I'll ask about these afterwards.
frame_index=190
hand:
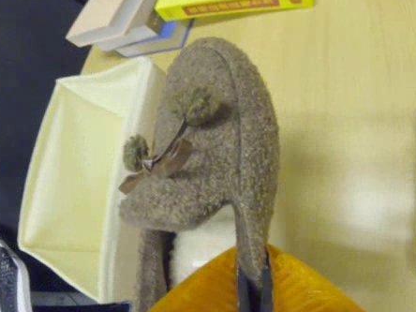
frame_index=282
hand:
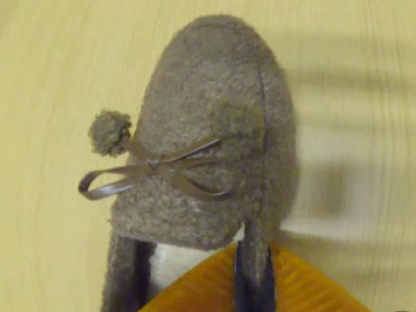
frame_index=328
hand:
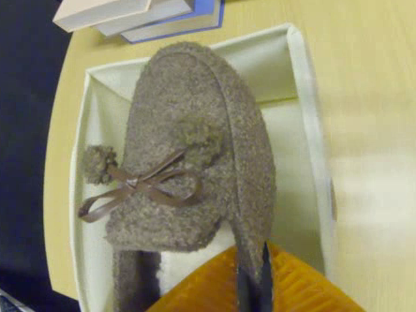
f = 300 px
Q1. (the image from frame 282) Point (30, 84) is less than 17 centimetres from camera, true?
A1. No

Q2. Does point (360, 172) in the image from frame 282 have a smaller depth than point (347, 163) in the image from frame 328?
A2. Yes

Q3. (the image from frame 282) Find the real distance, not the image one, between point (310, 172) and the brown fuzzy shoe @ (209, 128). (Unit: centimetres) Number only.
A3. 7.7

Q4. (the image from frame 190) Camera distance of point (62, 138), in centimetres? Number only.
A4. 40.0

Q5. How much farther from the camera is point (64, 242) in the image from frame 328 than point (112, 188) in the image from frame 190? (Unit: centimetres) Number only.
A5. 18.9

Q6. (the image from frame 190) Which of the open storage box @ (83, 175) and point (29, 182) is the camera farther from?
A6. open storage box @ (83, 175)

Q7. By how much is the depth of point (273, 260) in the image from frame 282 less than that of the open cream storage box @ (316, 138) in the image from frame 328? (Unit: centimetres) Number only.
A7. 4.0

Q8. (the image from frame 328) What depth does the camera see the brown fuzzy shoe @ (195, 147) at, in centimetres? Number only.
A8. 13.5

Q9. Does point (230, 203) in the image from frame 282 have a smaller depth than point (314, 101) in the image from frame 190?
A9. Yes

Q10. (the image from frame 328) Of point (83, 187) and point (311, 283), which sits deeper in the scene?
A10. point (83, 187)

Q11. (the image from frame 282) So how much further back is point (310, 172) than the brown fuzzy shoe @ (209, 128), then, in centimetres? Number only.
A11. 3.9

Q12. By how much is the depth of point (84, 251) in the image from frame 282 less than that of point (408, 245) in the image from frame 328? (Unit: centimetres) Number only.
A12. 5.5

